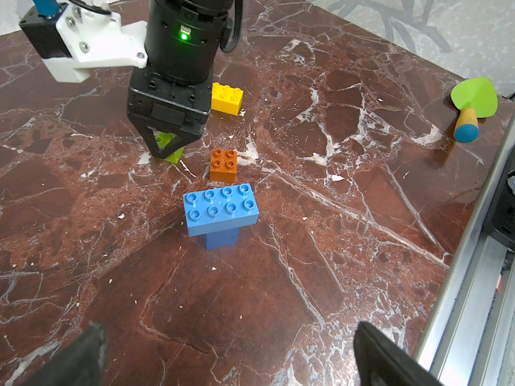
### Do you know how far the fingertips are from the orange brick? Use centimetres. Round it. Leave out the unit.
22

